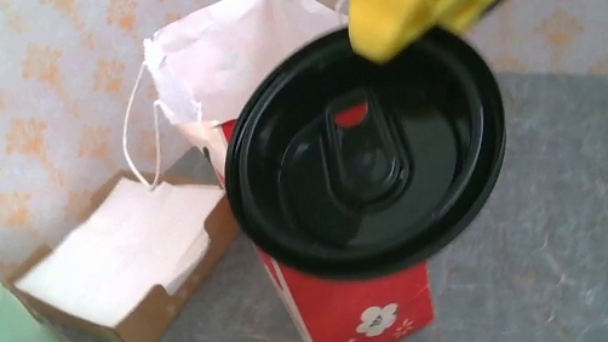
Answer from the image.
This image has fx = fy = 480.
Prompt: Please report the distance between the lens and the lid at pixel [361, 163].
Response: around 161 mm

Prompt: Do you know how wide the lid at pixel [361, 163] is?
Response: around 88 mm

